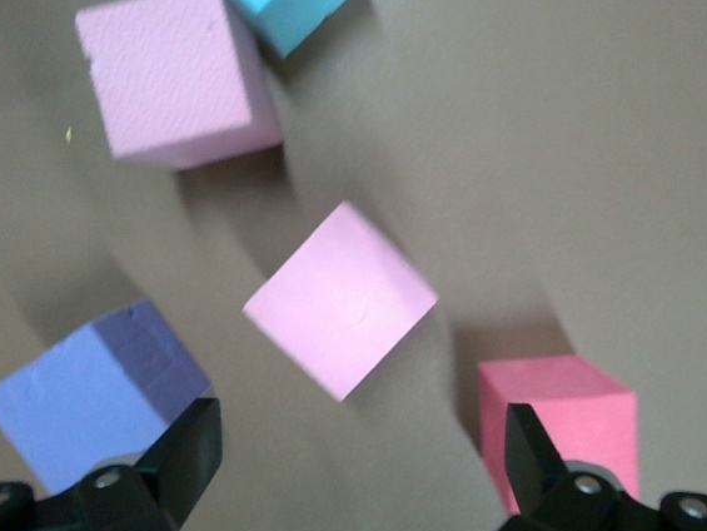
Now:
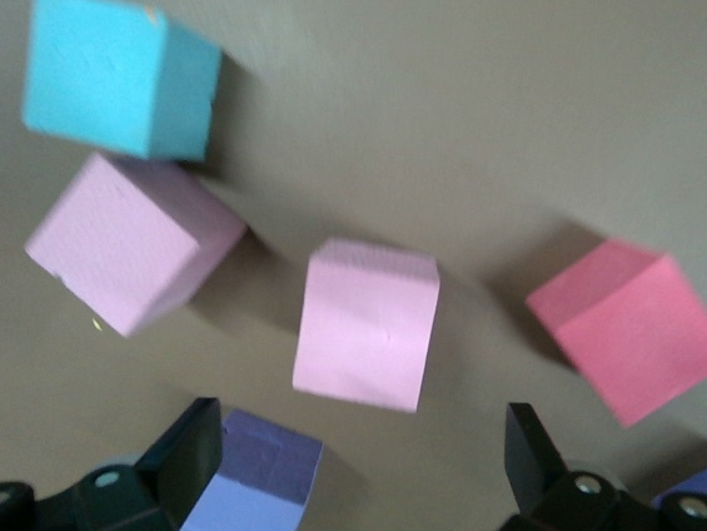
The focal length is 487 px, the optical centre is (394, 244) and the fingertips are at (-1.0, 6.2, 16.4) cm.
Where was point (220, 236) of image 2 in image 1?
[264, 131]
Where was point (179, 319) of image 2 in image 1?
[157, 181]
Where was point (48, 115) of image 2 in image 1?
out of view
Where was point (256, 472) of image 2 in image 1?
[142, 370]
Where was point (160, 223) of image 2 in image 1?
[229, 80]
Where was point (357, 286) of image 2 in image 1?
[367, 253]
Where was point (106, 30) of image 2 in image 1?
out of view
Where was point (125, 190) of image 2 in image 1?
[217, 30]
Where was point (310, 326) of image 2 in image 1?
[300, 261]
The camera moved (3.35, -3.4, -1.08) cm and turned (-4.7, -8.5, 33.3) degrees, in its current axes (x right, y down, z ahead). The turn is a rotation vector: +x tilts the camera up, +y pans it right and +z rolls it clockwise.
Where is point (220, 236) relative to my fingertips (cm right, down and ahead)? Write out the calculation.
In image 1: (264, 131)
Lens distortion: small
Corrected for the turn = (264, 131) rotated by (4.7, 8.5, -33.3) degrees = (283, 164)
Disparity in y = 164 - 236 = -72 px
Pixels from centre = 164 - 244 = -80 px
Depth = (focal length * move down - pixels from centre * move ahead) / disparity = (487 * (-3.4) - (-80) * (-1.08)) / (-72) = (-1655.8 - 86.4) / (-72) = -1742.2 / (-72) = 24.2 cm
Right of the camera = (x - centre x) * depth / focal length = (220 - 394) * 24.2 / 487 = -8.6 cm
Down from the camera = (y - centre y) * depth / focal length = (236 - 244) * 24.2 / 487 = -0.4 cm
From the fingertips = (right, down, depth) - fingertips = (-8.6, -0.4, 24.2) - (-1.0, 6.2, 16.4) = (-7.6, -6.6, 7.8) cm
Is that point where the fingertips would close? no
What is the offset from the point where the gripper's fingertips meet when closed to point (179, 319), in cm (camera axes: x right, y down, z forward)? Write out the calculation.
In image 1: (157, 181)
Lens distortion: small
Corrected for the turn = (157, 181) rotated by (4.7, 8.5, -33.3) degrees = (230, 261)
Disparity in y = 261 - 319 = -58 px
Pixels from centre = 261 - 244 = 17 px
Depth = (focal length * move down - pixels from centre * move ahead) / disparity = (487 * (-3.4) - 17 * (-1.08)) / (-58) = (-1655.8 - (-18.36)) / (-58) = -1637.44 / (-58) = 28.2 cm
Right of the camera = (x - centre x) * depth / focal length = (179 - 394) * 28.2 / 487 = -12.4 cm
Down from the camera = (y - centre y) * depth / focal length = (319 - 244) * 28.2 / 487 = 4.3 cm
From the fingertips = (right, down, depth) - fingertips = (-12.4, 4.3, 28.2) - (-1.0, 6.2, 16.4) = (-11.4, -1.9, 11.8) cm
Is that point where the fingertips would close? no
